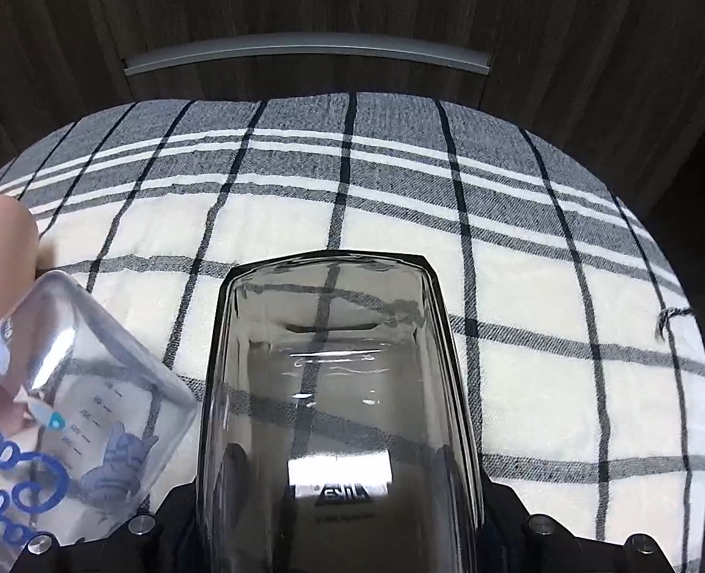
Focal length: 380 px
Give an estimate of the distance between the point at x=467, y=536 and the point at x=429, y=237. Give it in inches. 5
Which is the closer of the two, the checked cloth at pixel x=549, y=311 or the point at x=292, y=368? point at x=292, y=368
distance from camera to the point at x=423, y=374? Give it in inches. 4
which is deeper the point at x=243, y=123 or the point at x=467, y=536 point at x=243, y=123
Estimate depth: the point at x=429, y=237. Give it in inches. 7
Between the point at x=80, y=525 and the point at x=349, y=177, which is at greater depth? point at x=349, y=177
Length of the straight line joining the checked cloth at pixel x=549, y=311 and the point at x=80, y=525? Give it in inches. 7
